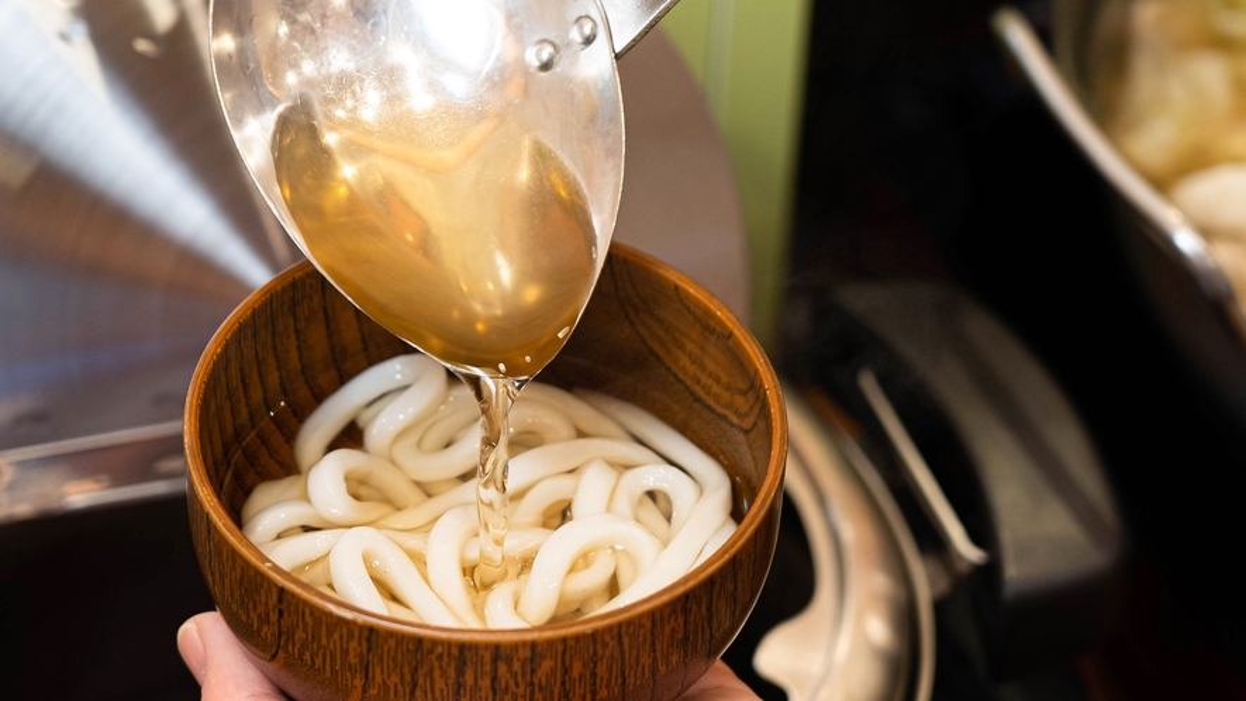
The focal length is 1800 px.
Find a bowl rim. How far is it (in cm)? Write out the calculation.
Location: (492, 635)
Opposite edges: (192, 487), (783, 475)
Size in pixels = sqrt((783 - 192)^2 + (487 - 475)^2) = 591 px
True size: about 11.6 cm
Distance from the camera = focal length * true size / size in pixels = 1800 * 11.6 / 591 = 35.3 cm
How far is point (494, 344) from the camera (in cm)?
38.0
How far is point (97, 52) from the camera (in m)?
0.476
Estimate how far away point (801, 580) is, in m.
0.490
